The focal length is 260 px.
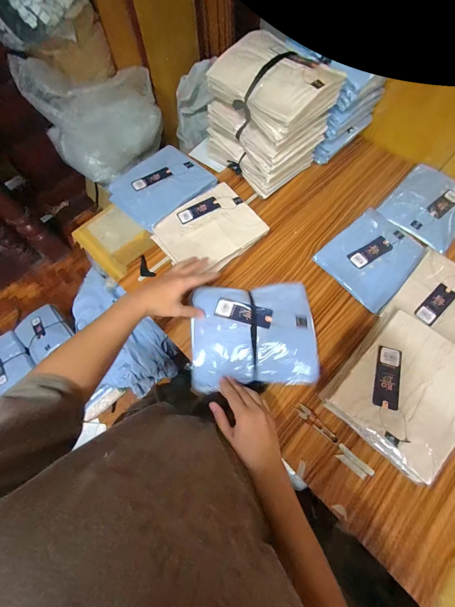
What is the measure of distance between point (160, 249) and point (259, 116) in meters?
0.398

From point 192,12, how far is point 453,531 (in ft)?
6.772

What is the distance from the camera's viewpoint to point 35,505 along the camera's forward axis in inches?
7.38

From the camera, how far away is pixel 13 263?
1.529m

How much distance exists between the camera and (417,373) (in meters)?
0.506

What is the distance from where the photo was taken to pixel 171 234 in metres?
0.683

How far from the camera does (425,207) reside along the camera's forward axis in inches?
27.66

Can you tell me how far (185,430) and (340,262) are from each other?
540mm

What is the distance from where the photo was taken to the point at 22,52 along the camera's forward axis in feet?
3.938

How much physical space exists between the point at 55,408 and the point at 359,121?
99.2 cm

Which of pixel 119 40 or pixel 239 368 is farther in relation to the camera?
pixel 119 40

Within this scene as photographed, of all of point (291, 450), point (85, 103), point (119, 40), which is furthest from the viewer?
point (119, 40)

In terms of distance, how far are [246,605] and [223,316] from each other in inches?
15.77

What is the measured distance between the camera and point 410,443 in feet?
1.544

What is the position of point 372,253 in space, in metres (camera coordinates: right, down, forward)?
(0.374, -0.129, 0.660)

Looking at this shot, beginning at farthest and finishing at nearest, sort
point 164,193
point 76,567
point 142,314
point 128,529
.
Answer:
point 164,193, point 142,314, point 128,529, point 76,567

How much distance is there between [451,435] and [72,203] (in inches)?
89.76

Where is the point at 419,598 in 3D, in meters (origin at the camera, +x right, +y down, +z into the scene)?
(0.330, 0.507, 0.439)

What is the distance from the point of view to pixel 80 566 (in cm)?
16.4

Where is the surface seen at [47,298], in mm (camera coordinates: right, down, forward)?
(-1120, -30, 1590)

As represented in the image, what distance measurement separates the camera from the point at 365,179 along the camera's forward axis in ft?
2.556

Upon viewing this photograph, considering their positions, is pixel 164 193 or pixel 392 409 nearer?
pixel 392 409

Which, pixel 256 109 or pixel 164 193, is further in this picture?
pixel 164 193
